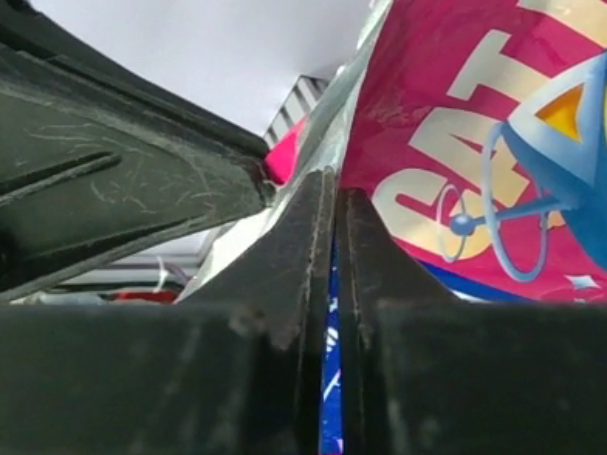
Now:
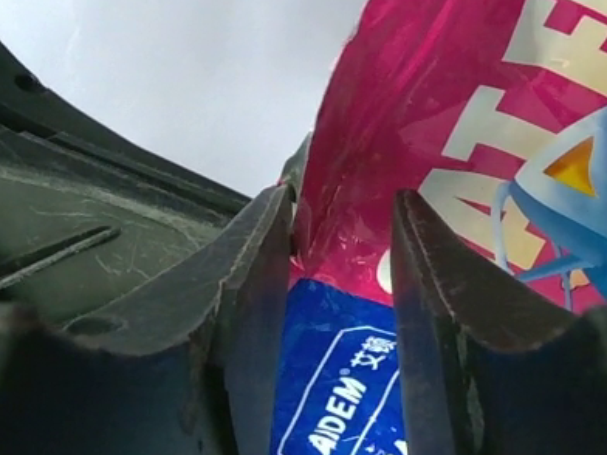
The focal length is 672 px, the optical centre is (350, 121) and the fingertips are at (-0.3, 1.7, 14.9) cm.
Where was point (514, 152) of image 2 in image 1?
[511, 94]
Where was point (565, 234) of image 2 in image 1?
[548, 176]
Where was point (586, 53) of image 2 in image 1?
[587, 2]
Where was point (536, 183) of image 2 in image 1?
[527, 125]
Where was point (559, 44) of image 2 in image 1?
out of view
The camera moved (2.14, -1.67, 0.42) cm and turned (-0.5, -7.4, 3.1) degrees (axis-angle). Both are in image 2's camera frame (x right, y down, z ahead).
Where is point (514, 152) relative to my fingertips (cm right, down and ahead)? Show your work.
In image 1: (511, 94)
Lens distortion: small
With the camera's turn undone = (511, 94) rotated by (0.5, 7.4, -3.1) degrees = (604, 75)
Shift in x = 604 - 514 = 90 px
Pixels from centre = 604 - 350 = 254 px
Depth = (focal length * move right - pixels from centre * move ahead) / shift = (672 * 2.14 - 254 * 0.42) / 90 = (1438.08 - 106.68) / 90 = 1331.4 / 90 = 14.8 cm
Right of the camera = (x - centre x) * depth / focal length = (514 - 350) * 14.8 / 672 = 3.6 cm
Down from the camera = (y - centre y) * depth / focal length = (152 - 121) * 14.8 / 672 = 0.7 cm
From the fingertips = (right, down, depth) - fingertips = (3.6, 0.7, 14.8) - (-0.3, 1.7, 14.9) = (3.9, -1.0, -0.1) cm
Is that point where the fingertips would close? maybe
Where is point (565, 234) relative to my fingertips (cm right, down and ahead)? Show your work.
In image 1: (548, 176)
Lens distortion: small
With the camera's turn undone = (548, 176) rotated by (0.5, 7.4, -3.1) degrees = (649, 159)
Shift in x = 649 - 565 = 84 px
Pixels from centre = 649 - 350 = 299 px
Depth = (focal length * move right - pixels from centre * move ahead) / shift = (672 * 2.14 - 299 * 0.42) / 84 = (1438.08 - 125.58) / 84 = 1312.5 / 84 = 15.6 cm
Right of the camera = (x - centre x) * depth / focal length = (565 - 350) * 15.6 / 672 = 5.0 cm
Down from the camera = (y - centre y) * depth / focal length = (234 - 121) * 15.6 / 672 = 2.6 cm
From the fingertips = (right, down, depth) - fingertips = (5.0, 2.6, 15.6) - (-0.3, 1.7, 14.9) = (5.3, 0.9, 0.7) cm
Is that point where the fingertips would close? no
